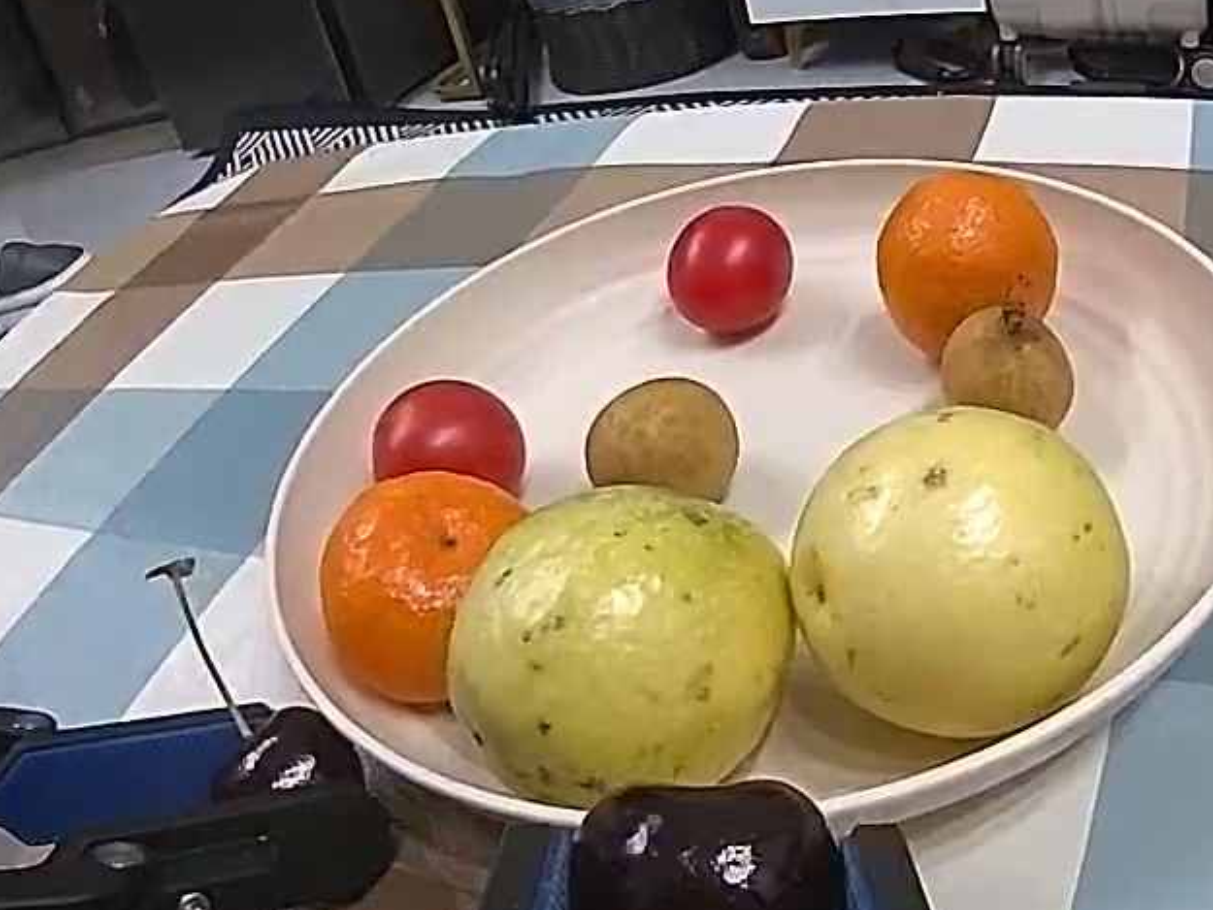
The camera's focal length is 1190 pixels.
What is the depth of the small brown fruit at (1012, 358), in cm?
26.0
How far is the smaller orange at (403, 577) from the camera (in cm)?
23.9
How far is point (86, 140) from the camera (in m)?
2.782
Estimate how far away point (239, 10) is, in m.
2.081
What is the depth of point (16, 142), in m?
2.818
